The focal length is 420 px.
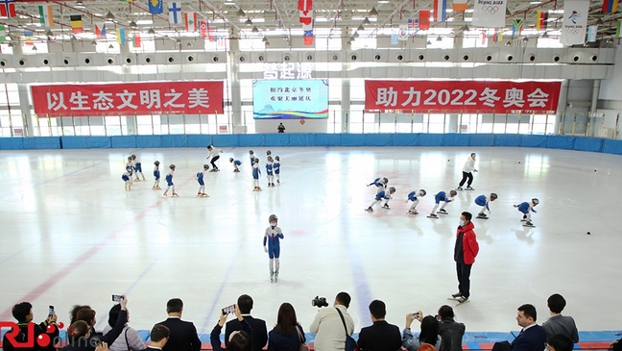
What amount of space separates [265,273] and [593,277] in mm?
6068

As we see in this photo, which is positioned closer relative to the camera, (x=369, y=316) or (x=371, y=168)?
(x=369, y=316)

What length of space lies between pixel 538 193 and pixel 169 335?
562 inches

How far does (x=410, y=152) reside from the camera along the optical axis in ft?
87.3

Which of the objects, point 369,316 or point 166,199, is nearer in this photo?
point 369,316

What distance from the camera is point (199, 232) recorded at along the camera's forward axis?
34.7 feet

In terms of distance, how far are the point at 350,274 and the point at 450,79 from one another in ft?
86.7

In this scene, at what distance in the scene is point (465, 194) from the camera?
48.8ft

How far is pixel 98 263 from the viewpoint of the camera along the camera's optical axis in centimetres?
854

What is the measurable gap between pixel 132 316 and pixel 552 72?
32.4 m

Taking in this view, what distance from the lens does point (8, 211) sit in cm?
1265

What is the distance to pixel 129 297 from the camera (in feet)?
22.9

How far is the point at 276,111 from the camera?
103 feet

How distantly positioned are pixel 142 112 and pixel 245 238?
24.4 metres

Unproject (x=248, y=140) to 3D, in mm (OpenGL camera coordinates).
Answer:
(-4493, 2459, -30222)

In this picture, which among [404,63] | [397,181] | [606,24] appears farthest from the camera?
[404,63]

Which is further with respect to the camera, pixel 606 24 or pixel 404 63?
pixel 404 63

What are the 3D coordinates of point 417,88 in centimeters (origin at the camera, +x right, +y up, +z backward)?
(762, 619, -3064)

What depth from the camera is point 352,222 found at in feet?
37.5

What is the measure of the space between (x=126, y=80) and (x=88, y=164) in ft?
39.7

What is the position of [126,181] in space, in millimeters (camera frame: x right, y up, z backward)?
(-6897, -219, -15695)

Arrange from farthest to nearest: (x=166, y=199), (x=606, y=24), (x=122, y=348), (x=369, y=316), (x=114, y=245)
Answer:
(x=606, y=24)
(x=166, y=199)
(x=114, y=245)
(x=369, y=316)
(x=122, y=348)

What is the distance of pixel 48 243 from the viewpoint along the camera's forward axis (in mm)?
9765
